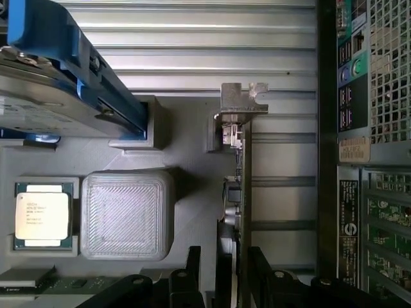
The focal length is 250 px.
Q1. Is pixel (x=396, y=288) nearer to the point the photo was taken from than the blue-framed hard drive at (x=51, y=97)?
A) Yes B) No
A1. B

Q2. Is the gpu at (x=245, y=192) nearer to the point the photo was taken from than pixel (x=300, y=67)?
A) No B) Yes
A2. B

Q3. Is the square silver chip at (x=41, y=214) nearer to the point the photo was taken from than pixel (x=294, y=58)?
A) No B) Yes
A3. B

Q4. Is pixel (x=316, y=251) nearer to the point the photo was taken from than pixel (x=23, y=21)?
A) Yes B) No
A4. B

Q5. I want to know how far the gray holder at (x=186, y=148) is from the camera.
A) 220 mm B) 112 mm
A5. A

Q6. Under 120 mm from the camera, pixel (x=332, y=251)?
A) Yes B) No
A6. B

